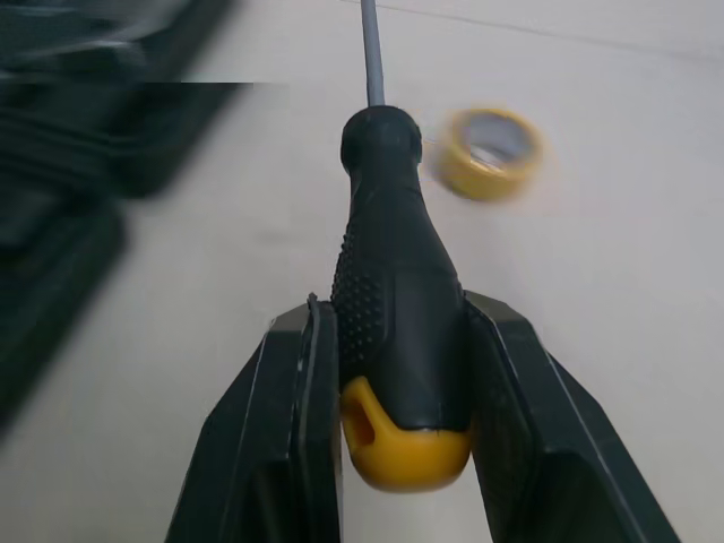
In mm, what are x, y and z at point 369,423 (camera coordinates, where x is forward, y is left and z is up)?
(74, -1, -26)

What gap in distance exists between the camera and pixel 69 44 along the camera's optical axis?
0.22m

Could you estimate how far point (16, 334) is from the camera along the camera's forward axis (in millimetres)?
148

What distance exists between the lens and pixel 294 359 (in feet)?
0.22

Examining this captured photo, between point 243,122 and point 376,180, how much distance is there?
161mm

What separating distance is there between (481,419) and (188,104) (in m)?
0.21

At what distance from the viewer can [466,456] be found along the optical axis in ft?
0.24

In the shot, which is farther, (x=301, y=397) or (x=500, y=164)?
(x=500, y=164)

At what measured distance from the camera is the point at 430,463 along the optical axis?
6.9 cm

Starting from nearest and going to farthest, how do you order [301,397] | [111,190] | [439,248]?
[301,397] → [439,248] → [111,190]

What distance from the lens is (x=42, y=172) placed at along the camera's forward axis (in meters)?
0.18

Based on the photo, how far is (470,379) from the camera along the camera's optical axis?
0.08m

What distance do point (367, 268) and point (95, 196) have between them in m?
0.15

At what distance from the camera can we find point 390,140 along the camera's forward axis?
3.98 inches

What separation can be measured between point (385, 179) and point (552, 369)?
51mm

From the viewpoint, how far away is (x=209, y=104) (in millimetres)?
228

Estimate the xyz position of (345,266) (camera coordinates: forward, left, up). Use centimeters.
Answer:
(8.8, 0.3, 0.1)

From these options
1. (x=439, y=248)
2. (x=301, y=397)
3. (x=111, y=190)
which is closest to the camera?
(x=301, y=397)

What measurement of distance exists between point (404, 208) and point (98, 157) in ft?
0.52

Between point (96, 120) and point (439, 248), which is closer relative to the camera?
point (439, 248)

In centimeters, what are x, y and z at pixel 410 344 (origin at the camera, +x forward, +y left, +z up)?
(7.4, -0.8, -1.2)

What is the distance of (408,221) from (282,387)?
0.04 metres

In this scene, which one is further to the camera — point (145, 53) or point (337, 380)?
point (145, 53)
